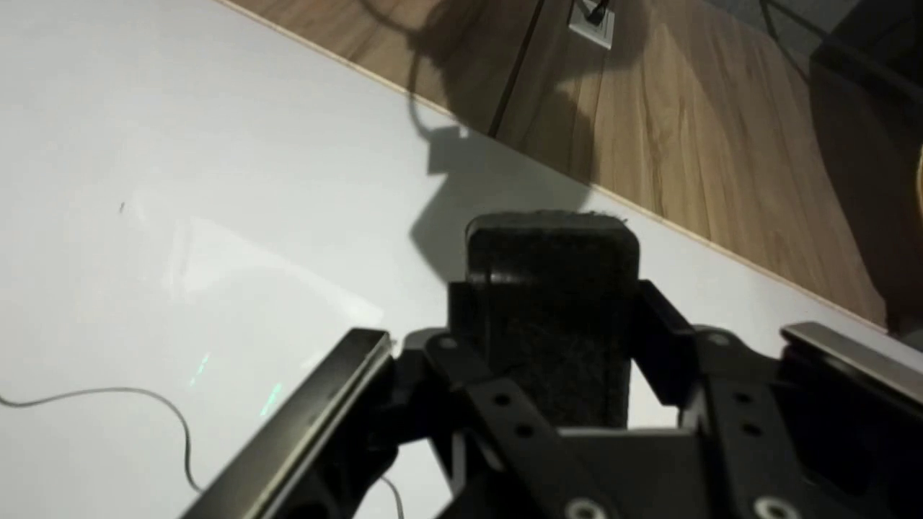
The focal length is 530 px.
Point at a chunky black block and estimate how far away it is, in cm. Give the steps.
Position in the image: (558, 316)
Endpoints: (449, 310), (629, 323)
Size in the image = √((629 - 449)² + (323 - 310)²) = 180 px
Physical size ≈ 5.4 cm
Depth = focal length · physical size / size in the image = 530 · 5.4 / 180 = 15.9 cm
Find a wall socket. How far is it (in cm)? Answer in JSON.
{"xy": [599, 37], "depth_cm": 90.2}
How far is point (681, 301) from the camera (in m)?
0.592
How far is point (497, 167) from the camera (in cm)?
60.4
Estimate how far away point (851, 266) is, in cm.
76.3
